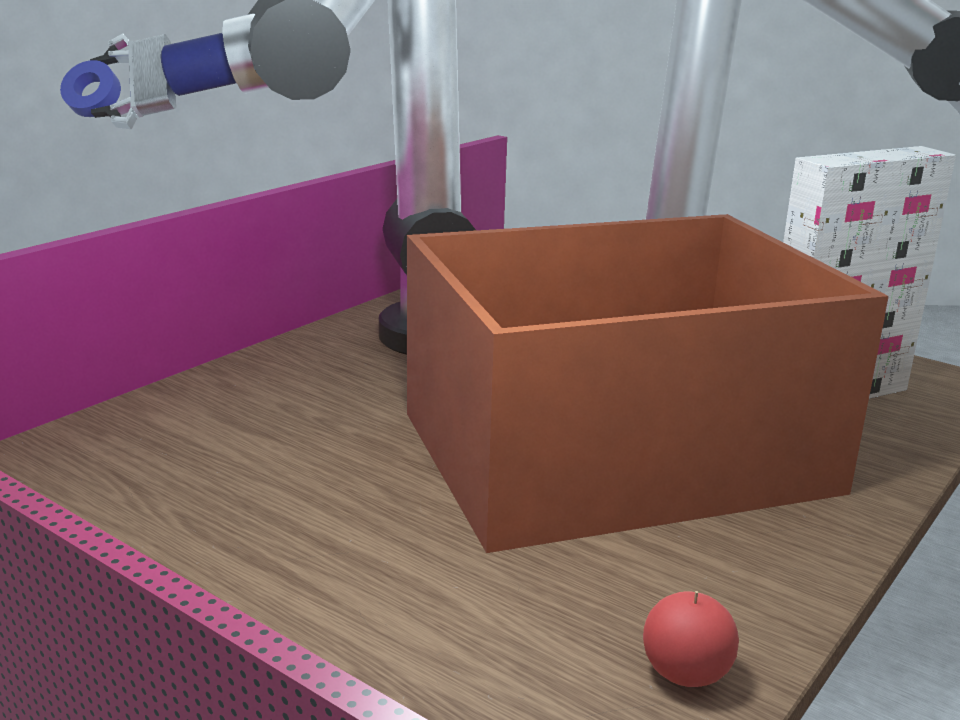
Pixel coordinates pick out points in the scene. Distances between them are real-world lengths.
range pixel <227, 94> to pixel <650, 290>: 8.6ft
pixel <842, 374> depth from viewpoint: 3.3ft
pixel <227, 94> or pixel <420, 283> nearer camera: pixel <420, 283>
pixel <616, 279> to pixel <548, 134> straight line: 8.1ft
